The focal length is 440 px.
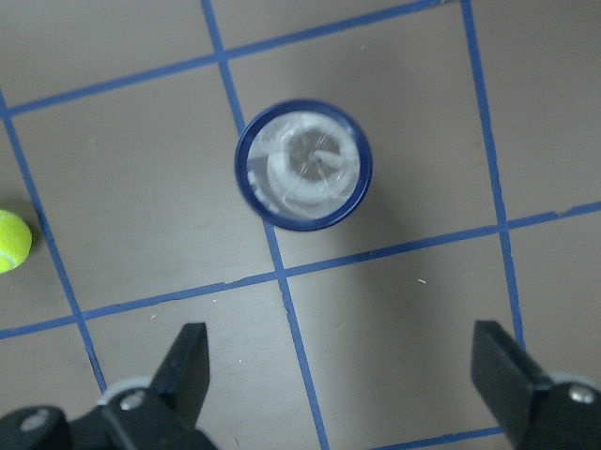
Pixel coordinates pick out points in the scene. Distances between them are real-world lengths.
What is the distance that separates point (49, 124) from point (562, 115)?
524mm

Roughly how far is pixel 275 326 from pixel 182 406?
381 millimetres

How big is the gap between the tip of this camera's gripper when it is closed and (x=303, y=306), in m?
0.33

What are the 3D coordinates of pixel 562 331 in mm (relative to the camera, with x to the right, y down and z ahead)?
(277, 118, 478)

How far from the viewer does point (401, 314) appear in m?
0.48

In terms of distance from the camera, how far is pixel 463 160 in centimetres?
44.6

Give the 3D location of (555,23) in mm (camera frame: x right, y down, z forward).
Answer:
(236, -191, 418)

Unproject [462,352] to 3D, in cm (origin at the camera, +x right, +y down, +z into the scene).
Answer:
(17.1, 14.3, 48.7)

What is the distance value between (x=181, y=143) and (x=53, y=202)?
0.16 meters

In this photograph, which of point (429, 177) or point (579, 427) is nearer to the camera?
point (579, 427)

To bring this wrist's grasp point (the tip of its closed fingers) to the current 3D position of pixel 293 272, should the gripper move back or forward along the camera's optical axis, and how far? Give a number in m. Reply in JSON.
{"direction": "forward", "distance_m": 0.318}

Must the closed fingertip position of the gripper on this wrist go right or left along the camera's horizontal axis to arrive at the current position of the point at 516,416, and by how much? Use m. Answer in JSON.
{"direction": "right", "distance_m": 0.042}

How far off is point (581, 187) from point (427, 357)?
240 mm

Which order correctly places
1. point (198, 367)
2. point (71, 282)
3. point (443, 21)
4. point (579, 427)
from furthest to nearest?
point (71, 282)
point (443, 21)
point (198, 367)
point (579, 427)

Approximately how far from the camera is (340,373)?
49.8 cm

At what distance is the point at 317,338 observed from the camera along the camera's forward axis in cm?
49.1

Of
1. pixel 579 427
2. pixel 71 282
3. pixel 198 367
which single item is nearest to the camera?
pixel 579 427

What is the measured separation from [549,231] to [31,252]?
56.0 cm

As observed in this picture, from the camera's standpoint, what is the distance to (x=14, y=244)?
1.451ft

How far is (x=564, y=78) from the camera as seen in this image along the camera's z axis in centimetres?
42.7

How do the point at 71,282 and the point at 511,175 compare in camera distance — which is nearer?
the point at 511,175

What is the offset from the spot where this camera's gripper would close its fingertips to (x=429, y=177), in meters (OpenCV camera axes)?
(0.113, -0.086, 0.292)

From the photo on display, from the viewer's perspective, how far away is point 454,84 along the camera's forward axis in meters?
0.43

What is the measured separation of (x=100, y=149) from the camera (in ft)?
1.51

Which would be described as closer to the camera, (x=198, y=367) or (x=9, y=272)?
(x=198, y=367)

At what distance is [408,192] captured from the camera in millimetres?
455

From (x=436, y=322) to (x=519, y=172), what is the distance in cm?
18.1
